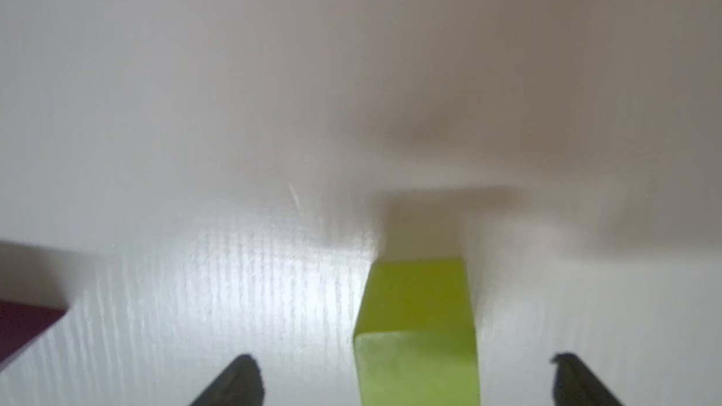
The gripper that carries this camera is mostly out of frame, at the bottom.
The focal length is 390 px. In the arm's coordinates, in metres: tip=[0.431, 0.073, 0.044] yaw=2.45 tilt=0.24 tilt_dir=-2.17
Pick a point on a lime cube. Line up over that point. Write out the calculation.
Lime cube: at (418, 347)
Where the gripper would land: (404, 372)
Offset right in the picture ≈ 0.003 m
Offset up in the picture ≈ 0.007 m
Picture right, in the arm's axes = (cos(yaw), sin(yaw)) = (cos(2.45), sin(2.45)) = (-0.770, 0.638)
Picture up, in the arm's axes = (-sin(yaw), cos(yaw)) = (-0.638, -0.770)
Move = offset right · picture right + offset up · picture up = 0.003 · (-0.770, 0.638) + 0.007 · (-0.638, -0.770) = (-0.007, -0.003) m
Target = tip + move = (0.431, 0.073) + (-0.007, -0.003) = (0.424, 0.070) m
Length of the move = √((-0.007)² + (-0.003)²) = 0.008 m
Lined up to begin with (within 0.02 m)? 0.008 < 0.02, so yes
